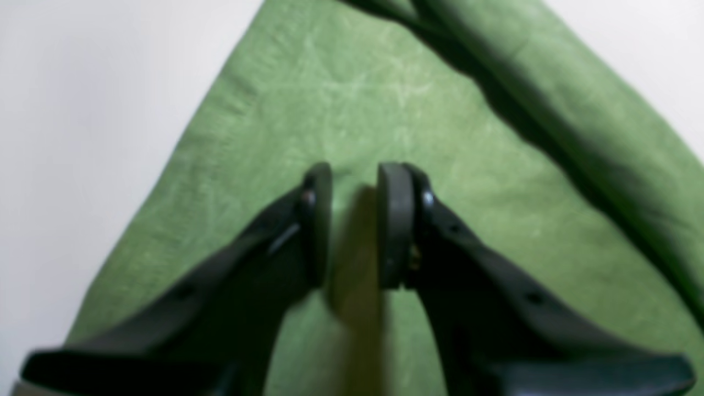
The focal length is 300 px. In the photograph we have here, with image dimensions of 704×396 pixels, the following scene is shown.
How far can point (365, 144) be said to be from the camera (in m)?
0.136

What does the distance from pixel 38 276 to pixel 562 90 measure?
225 mm

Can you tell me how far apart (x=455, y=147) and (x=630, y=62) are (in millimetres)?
104

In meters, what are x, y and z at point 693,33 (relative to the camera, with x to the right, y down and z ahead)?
(0.185, -0.093, 0.160)

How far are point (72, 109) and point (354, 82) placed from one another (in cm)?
11.1

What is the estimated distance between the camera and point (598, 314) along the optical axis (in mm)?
141

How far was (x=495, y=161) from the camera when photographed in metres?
0.144

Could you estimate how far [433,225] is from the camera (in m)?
0.088

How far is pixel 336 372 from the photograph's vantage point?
0.406ft

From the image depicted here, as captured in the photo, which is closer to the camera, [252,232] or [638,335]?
[252,232]

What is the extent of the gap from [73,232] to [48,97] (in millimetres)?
52

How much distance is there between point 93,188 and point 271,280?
8.8 centimetres

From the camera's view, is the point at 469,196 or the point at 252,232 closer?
the point at 252,232

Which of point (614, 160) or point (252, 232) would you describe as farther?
point (614, 160)

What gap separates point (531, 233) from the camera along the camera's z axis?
0.460 feet

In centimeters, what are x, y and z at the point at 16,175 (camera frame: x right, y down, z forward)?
(-12.6, -0.9, 10.7)

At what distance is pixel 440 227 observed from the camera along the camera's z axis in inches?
3.39

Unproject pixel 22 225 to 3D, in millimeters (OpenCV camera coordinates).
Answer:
(-123, 9, 107)

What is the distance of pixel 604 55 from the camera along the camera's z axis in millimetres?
149

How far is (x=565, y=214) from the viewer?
0.146 m

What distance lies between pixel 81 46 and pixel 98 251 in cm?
8.1
